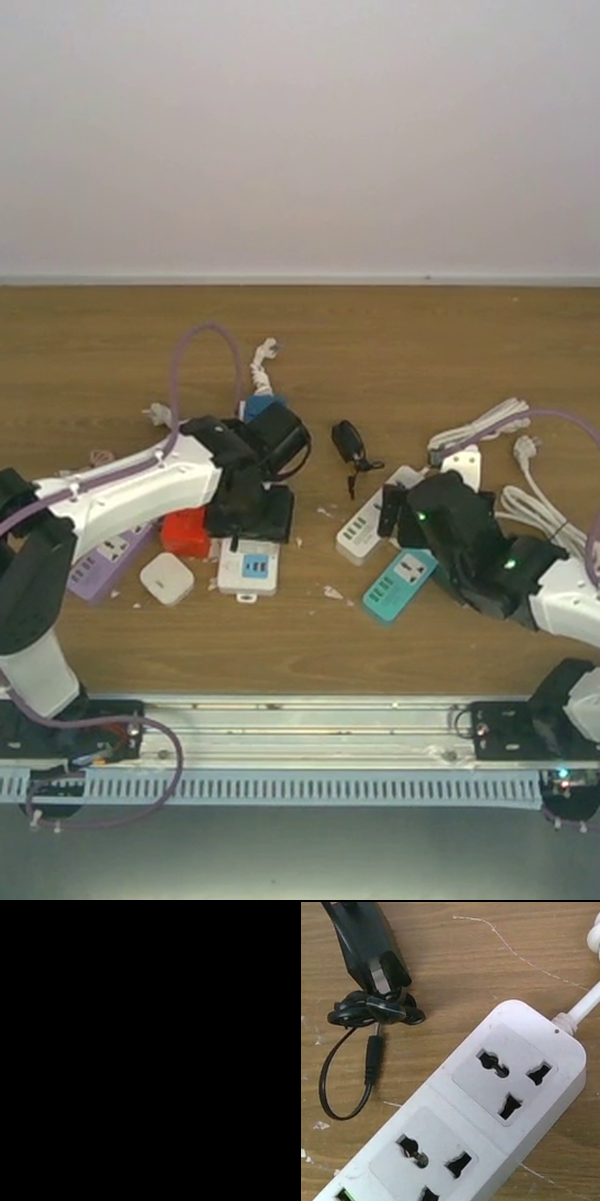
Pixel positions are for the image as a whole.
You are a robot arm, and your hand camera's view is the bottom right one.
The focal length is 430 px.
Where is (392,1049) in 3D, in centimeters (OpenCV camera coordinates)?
(-3.1, -0.1, 23.6)

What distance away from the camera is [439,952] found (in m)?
0.252

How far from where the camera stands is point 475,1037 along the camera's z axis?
0.192 m

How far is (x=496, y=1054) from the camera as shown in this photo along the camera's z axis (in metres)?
0.187

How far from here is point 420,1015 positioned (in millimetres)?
228

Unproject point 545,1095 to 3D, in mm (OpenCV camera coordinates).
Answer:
(39, 18, 175)

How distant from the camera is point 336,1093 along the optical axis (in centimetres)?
23.4

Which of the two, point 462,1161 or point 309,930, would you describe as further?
point 309,930

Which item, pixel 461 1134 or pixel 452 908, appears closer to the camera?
pixel 461 1134

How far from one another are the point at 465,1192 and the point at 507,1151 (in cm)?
2.2

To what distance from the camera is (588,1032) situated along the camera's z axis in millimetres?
211

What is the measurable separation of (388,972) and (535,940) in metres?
0.084

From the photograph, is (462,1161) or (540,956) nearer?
(462,1161)

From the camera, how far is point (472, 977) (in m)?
0.239

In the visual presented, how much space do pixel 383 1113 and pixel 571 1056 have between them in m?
0.100

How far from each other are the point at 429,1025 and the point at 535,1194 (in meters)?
0.102

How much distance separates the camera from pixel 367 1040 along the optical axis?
242 mm
